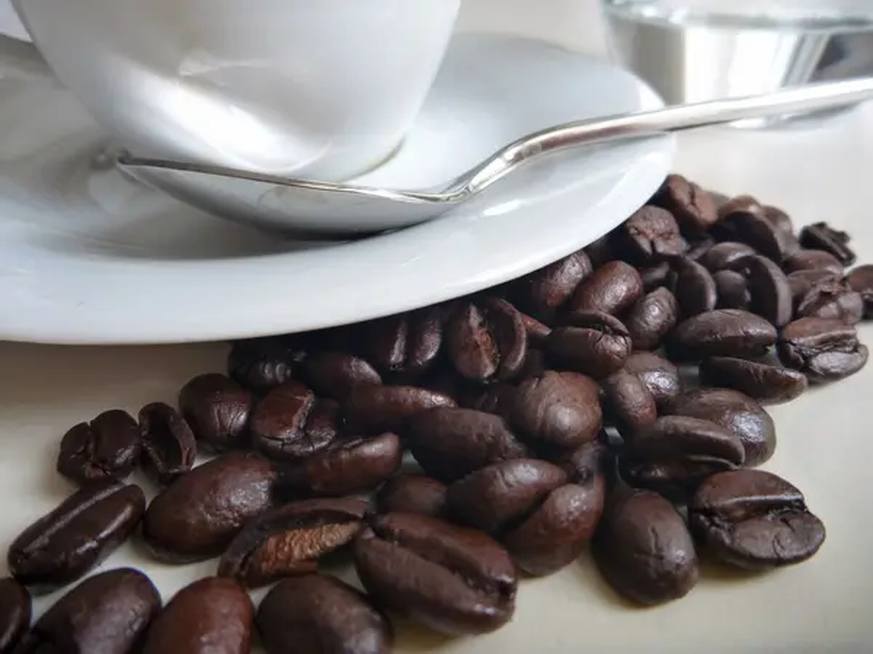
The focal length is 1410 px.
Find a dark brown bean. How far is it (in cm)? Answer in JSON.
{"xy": [291, 539], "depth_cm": 10.3}
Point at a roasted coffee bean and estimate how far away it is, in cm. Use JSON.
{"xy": [437, 573], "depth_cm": 9.8}
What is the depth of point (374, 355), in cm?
12.1
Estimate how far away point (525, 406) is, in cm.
11.2
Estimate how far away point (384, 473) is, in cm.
10.9
